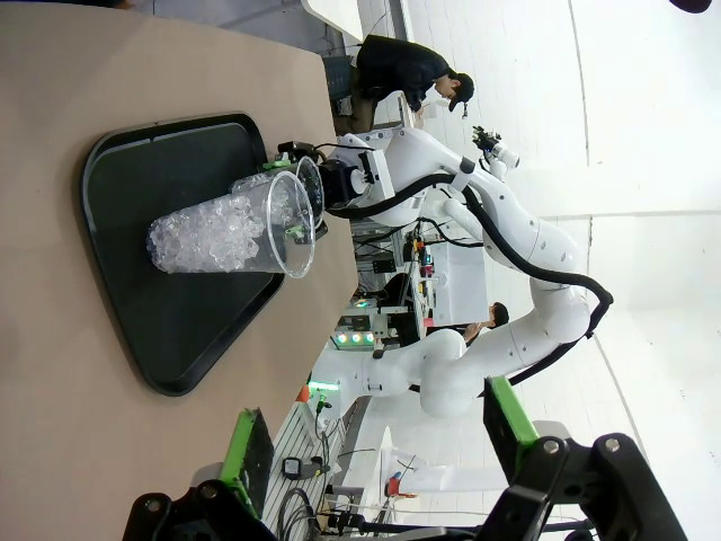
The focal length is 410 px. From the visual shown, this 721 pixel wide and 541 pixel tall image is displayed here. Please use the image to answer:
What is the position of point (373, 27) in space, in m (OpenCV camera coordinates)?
(0.035, -2.768, 3.630)

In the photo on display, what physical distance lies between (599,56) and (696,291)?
9.709 ft

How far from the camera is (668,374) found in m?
3.142

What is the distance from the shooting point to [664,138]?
3259 mm

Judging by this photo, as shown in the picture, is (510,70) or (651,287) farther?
(651,287)

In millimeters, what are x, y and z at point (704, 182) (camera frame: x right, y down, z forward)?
(3694, -1219, 3267)

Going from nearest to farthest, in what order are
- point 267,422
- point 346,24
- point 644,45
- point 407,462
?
point 267,422, point 346,24, point 407,462, point 644,45

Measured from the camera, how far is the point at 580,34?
10.131 ft

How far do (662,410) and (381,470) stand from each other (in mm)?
3002

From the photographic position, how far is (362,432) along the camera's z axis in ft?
12.363

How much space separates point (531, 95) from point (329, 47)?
2.091 m

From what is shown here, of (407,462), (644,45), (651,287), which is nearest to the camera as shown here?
(407,462)

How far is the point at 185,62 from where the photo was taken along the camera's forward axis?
1.262 feet

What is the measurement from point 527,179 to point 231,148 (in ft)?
13.343

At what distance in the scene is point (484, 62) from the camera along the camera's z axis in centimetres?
353.9

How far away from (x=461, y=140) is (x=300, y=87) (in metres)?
3.497

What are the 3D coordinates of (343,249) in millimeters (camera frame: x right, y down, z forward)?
(-64, -102, 958)

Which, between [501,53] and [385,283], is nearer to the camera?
[385,283]

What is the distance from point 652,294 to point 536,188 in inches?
77.37

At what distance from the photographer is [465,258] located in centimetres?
278.2

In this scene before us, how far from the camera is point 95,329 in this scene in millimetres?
289

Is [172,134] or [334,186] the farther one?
[334,186]

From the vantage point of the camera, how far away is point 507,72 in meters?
3.518
